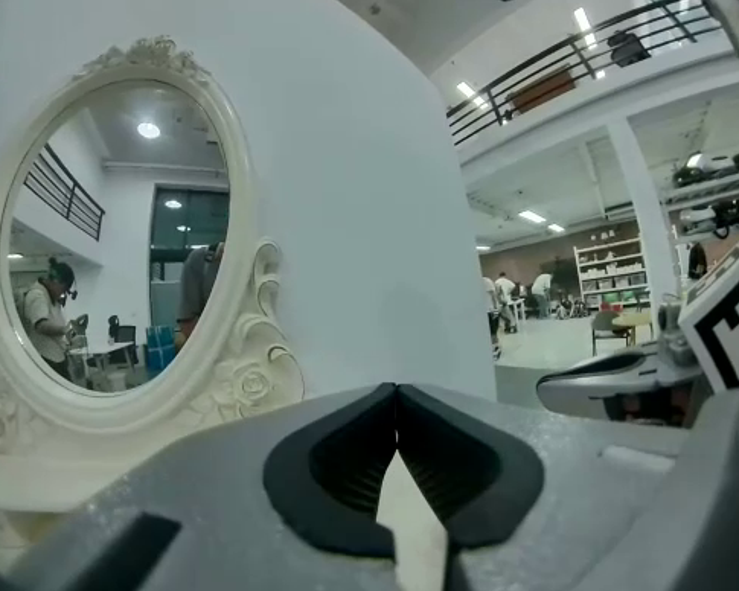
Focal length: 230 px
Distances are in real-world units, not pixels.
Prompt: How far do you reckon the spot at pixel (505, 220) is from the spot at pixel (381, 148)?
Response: About 459.8 centimetres, straight-line.

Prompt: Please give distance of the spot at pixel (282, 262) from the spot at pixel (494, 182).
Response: approx 369.9 centimetres

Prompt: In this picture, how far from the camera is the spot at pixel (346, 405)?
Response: About 9.0 centimetres from the camera.

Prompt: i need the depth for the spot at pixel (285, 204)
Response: The spot at pixel (285, 204) sits about 43.1 centimetres away.

